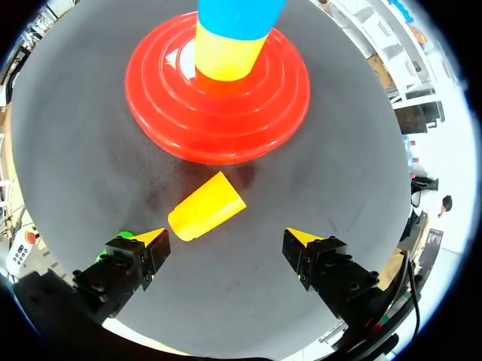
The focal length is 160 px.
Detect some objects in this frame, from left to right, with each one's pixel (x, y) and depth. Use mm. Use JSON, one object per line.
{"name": "green plastic object", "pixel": [123, 234], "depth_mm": 114}
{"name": "red round stacking base", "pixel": [192, 116], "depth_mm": 102}
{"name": "yellow plastic cup", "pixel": [216, 201], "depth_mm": 102}

